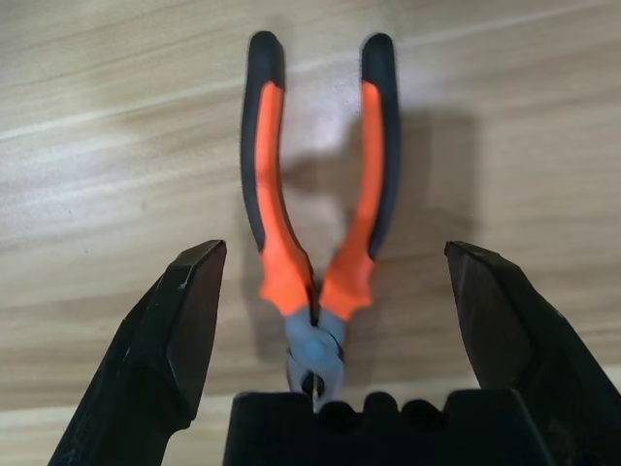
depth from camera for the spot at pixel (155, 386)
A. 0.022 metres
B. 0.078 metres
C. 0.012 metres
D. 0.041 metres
B.
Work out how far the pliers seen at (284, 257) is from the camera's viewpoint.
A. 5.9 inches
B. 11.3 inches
A.
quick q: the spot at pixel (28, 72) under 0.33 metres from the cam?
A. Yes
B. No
A.
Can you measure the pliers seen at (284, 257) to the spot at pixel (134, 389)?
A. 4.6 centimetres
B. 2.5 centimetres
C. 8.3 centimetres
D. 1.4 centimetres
C.
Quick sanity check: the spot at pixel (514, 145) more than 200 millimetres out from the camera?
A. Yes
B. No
B.
